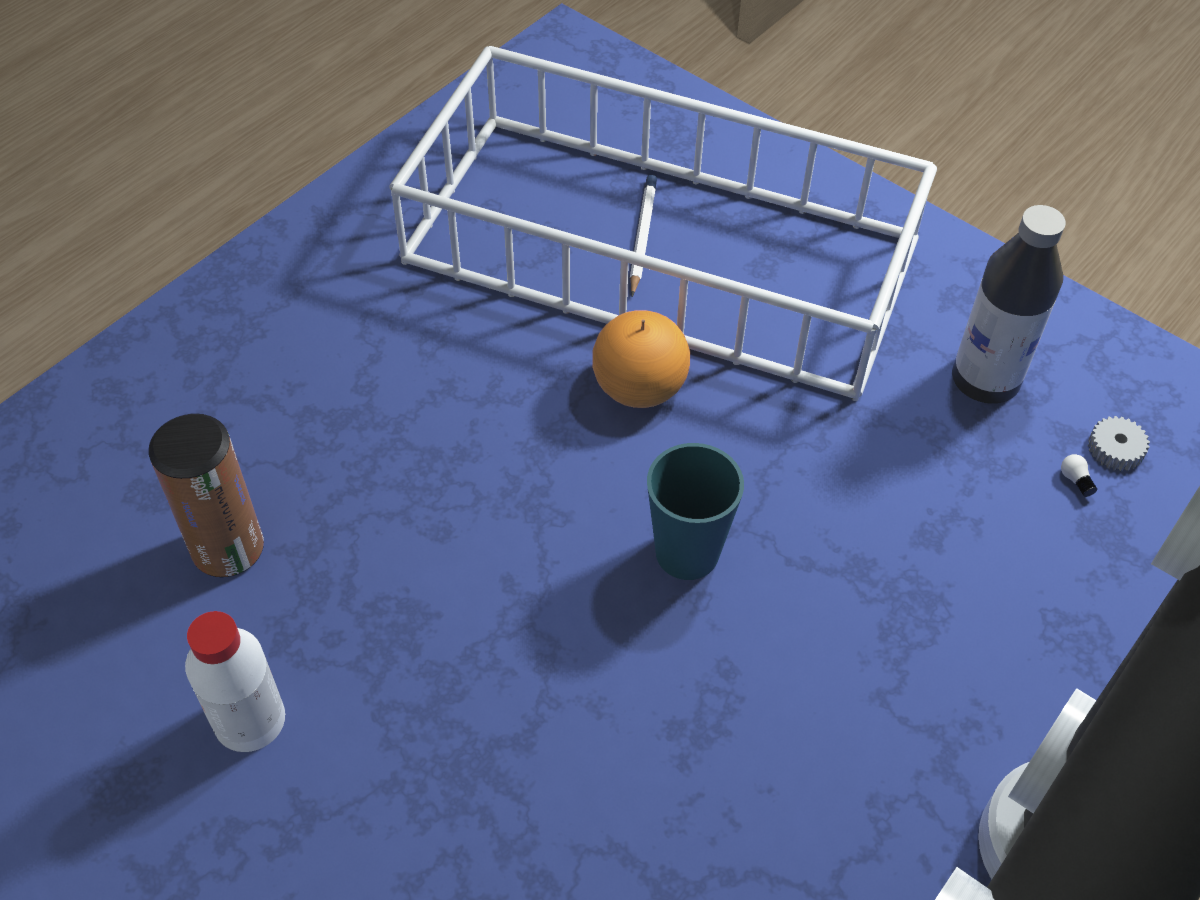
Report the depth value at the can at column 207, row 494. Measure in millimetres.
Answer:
~944 mm
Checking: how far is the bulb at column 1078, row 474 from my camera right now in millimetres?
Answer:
~1074 mm
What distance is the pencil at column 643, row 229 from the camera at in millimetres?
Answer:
~1231 mm
